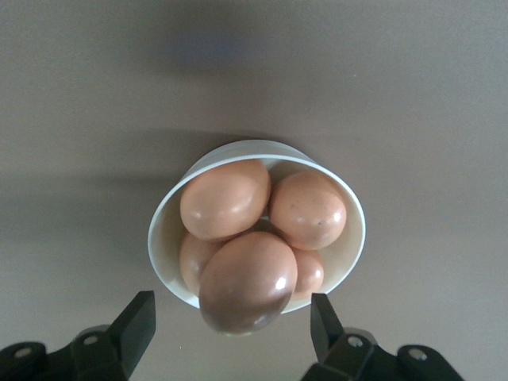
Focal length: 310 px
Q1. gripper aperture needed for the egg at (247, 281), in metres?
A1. I'd say 0.055 m.

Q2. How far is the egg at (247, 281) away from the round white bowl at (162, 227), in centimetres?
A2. My estimate is 5.5 cm.

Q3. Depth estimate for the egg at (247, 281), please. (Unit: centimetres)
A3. The camera is 14.4 cm from the egg at (247, 281).

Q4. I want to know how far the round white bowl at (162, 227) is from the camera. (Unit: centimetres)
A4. 16.4 cm, roughly.

